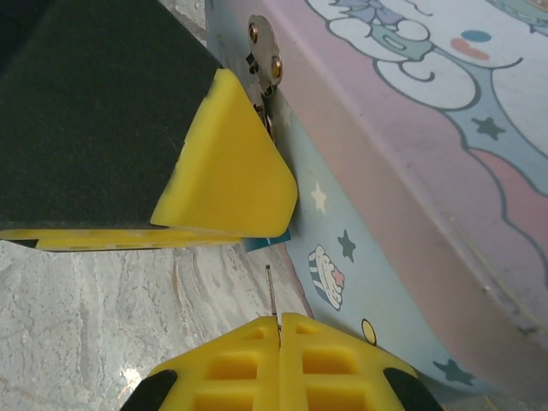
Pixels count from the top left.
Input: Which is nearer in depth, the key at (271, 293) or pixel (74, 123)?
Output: pixel (74, 123)
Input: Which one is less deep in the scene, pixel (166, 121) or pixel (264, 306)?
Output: pixel (166, 121)
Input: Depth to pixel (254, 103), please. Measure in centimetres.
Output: 9.6 cm
